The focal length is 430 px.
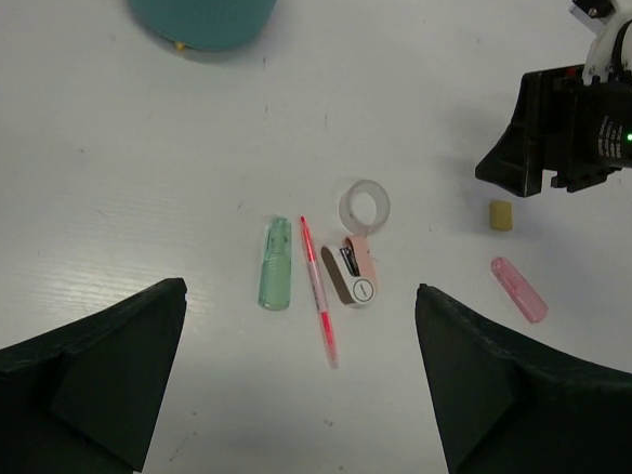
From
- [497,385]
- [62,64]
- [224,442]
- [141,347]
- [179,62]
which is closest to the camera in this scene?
[497,385]

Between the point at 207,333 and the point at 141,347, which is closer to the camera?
the point at 141,347

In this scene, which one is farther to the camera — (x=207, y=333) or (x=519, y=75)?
(x=519, y=75)

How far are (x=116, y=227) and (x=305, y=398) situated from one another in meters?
0.221

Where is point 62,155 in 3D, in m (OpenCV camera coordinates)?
(-0.212, -0.068, 0.353)

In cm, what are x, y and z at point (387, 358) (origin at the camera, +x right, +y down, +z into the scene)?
(7.0, 11.9, 41.2)

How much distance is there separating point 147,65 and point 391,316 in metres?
0.335

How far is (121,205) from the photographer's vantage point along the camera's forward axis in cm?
36.1

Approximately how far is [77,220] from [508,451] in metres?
0.359

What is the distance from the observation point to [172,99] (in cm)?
39.7

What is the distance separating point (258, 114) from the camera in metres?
0.423

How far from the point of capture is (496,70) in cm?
55.2

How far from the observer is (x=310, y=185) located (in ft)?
1.393

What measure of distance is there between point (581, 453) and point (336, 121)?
0.422 meters

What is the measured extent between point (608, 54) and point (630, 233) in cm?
35.4

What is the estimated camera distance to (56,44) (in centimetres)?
37.2

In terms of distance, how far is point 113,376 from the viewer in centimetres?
9.7

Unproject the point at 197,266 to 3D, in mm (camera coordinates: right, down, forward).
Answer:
(-103, 26, 370)

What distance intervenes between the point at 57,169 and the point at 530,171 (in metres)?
0.393

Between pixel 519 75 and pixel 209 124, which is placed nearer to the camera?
pixel 209 124

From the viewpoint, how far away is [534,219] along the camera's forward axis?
0.516 meters

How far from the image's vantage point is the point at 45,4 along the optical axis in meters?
0.377

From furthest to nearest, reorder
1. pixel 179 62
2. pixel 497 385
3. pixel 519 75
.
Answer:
pixel 519 75
pixel 179 62
pixel 497 385
